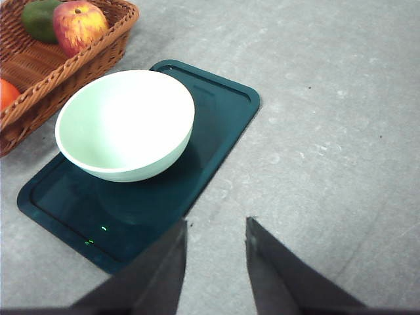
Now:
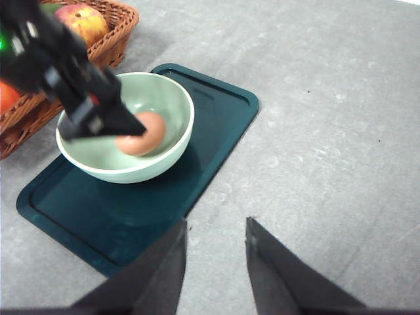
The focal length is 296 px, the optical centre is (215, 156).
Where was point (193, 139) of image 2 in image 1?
[194, 137]
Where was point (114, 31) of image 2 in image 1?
[114, 28]
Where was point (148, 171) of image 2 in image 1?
[148, 170]
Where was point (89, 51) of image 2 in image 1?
[89, 48]
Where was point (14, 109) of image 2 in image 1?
[14, 105]
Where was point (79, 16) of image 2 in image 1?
[79, 12]
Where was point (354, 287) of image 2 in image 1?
[355, 283]
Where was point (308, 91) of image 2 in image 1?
[309, 87]
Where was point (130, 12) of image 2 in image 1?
[130, 8]
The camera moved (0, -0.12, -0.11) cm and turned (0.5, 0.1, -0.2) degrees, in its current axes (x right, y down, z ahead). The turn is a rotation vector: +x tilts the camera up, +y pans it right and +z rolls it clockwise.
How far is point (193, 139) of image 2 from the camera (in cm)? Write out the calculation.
Same point in image 1: (194, 137)
Lens distortion: small
With the camera's turn undone = (194, 137) rotated by (-0.5, -0.1, 0.2) degrees = (194, 140)
Parallax in x = 194 − 193 = 1 px, too small to triangulate
Estimated depth ≈ 35.0 cm
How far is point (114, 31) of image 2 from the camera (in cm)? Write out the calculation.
Same point in image 1: (114, 28)
Lens distortion: small
With the camera's turn undone = (114, 28) rotated by (-0.5, -0.1, 0.2) degrees = (114, 31)
Parallax in x = 114 − 114 = 0 px, too small to triangulate
Estimated depth ≈ 37.6 cm
